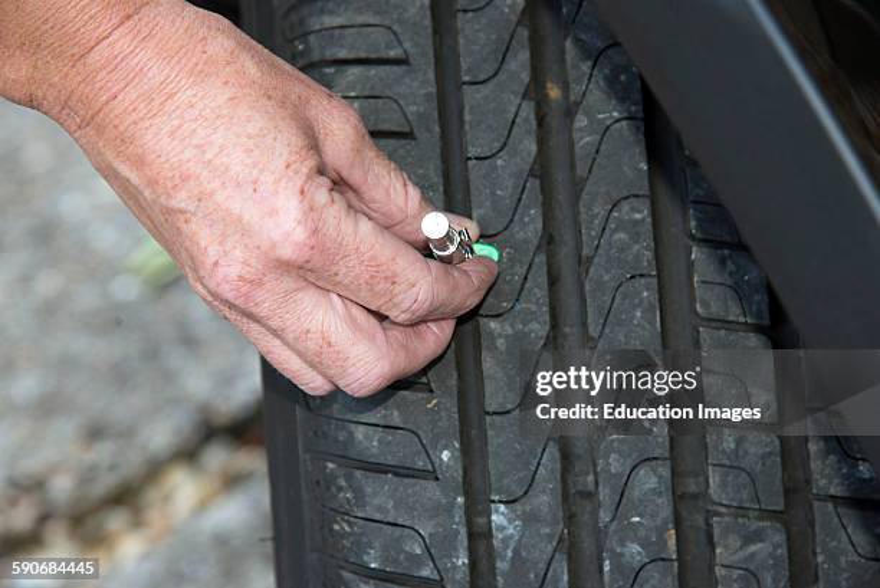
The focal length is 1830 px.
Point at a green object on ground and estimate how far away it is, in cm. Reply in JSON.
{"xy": [153, 265], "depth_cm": 100.4}
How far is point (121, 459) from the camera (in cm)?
95.7
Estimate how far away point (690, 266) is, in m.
0.63
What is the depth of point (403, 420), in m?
0.66
